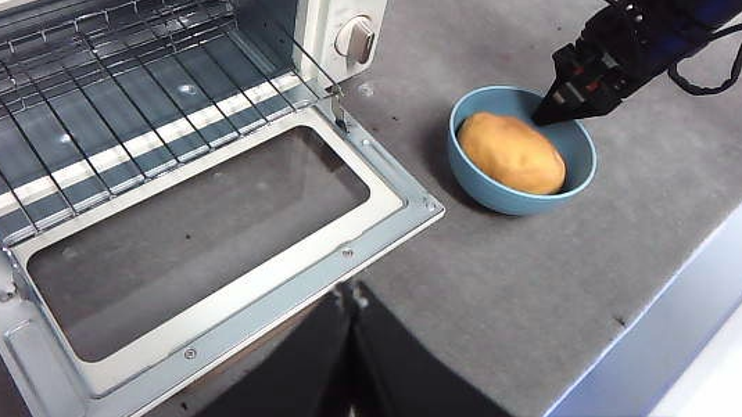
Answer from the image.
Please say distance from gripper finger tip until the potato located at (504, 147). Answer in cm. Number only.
39.3
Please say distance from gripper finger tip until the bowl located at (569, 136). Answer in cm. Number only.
44.0
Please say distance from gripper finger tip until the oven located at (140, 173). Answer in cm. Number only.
36.8
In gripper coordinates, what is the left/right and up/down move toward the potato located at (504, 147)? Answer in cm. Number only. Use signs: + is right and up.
(12.0, -8.2)
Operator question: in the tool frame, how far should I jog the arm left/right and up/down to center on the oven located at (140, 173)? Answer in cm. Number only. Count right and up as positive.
(-15.3, -8.8)
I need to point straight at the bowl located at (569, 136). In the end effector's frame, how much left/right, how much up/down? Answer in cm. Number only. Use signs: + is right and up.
(17.9, -8.1)
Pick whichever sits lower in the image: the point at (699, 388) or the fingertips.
the point at (699, 388)
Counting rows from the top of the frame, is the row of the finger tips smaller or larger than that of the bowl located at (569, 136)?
larger
